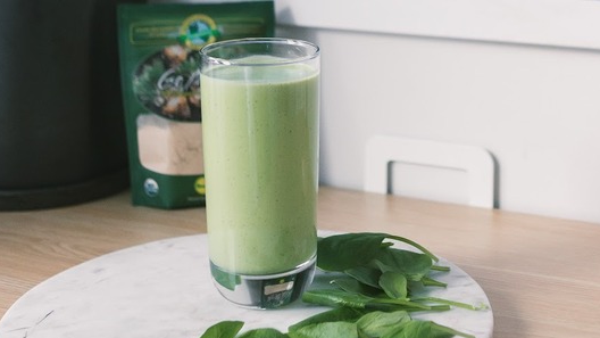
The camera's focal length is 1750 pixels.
Measured from the camera, the spinach leaf seen at [365, 302] is 99.5 centimeters away.
The distance from the camera to the glass of green smoothie seen at [261, 166] is 97.1 centimeters.
The depth at the spot at pixel [59, 301] is 102.8 centimeters.
Measured from the camera, the closer of the spot at pixel [71, 99] and the spot at pixel [73, 290] is the spot at pixel [73, 290].
The camera is separated from the spot at pixel [258, 145] by 96.5 centimeters.
